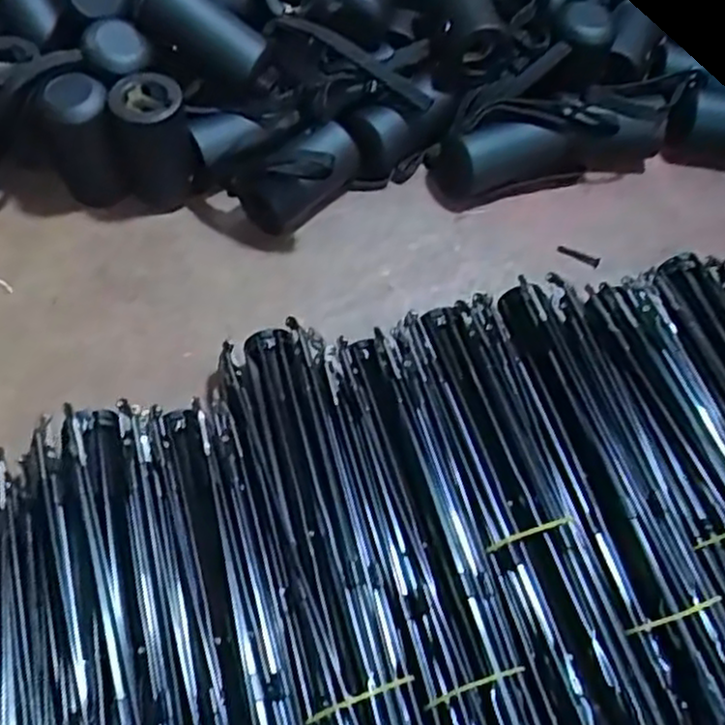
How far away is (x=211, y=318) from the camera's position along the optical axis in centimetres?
35.4

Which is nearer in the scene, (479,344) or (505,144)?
(479,344)

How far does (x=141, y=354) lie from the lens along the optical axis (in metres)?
0.345

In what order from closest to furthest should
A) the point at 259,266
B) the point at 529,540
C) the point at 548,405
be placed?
the point at 529,540
the point at 548,405
the point at 259,266

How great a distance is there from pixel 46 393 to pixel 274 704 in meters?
0.171

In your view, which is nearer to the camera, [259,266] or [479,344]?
[479,344]

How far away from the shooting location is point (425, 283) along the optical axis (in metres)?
0.375

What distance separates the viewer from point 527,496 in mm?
291

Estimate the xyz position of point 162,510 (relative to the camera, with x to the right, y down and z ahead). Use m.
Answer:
(-0.075, 0.056, 0.282)

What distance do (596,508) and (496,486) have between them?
40 mm

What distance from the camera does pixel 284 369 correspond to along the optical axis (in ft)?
1.048

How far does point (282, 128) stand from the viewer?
1.268ft

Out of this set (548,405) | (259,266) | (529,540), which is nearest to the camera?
(529,540)

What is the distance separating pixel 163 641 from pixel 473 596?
11.0 cm

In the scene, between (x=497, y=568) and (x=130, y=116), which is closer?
(x=497, y=568)

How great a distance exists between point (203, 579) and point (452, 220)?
220 mm

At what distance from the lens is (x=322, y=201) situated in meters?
0.391

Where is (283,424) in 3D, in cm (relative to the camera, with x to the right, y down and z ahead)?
(-3.3, 2.6, 30.9)

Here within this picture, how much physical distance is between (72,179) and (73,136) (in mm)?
43

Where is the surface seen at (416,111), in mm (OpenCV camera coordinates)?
(28, -130, 388)

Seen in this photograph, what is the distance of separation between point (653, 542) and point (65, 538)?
0.216 metres

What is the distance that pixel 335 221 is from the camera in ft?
1.288

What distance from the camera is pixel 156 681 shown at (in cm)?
25.0
